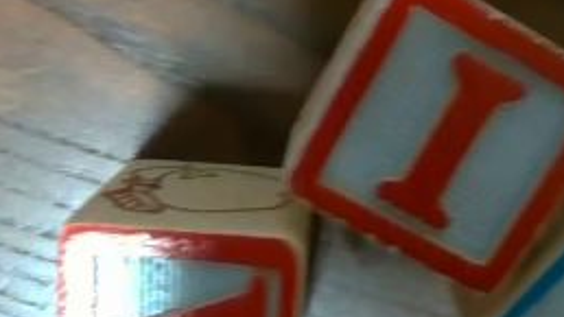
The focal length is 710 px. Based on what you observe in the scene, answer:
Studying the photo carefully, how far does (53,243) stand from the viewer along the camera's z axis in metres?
0.119

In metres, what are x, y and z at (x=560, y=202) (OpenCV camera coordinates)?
(0.033, 0.005, 0.080)

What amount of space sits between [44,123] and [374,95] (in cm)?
5.9

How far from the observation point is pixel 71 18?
110mm

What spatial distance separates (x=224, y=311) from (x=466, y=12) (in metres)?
0.045

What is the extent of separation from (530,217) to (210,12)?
0.183ft

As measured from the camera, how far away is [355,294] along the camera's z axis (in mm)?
117

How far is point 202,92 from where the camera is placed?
11.1cm

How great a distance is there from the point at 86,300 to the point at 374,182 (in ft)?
0.124

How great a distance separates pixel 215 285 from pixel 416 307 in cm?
4.5

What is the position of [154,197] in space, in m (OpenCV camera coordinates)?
(-0.017, 0.005, 0.095)

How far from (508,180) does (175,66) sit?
54mm

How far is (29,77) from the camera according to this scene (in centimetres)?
11.2

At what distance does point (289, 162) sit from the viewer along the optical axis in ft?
0.283

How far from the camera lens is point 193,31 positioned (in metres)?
0.109

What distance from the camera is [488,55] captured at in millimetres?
77

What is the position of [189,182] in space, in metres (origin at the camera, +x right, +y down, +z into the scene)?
(-0.013, 0.003, 0.102)

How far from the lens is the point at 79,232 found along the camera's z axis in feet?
0.281
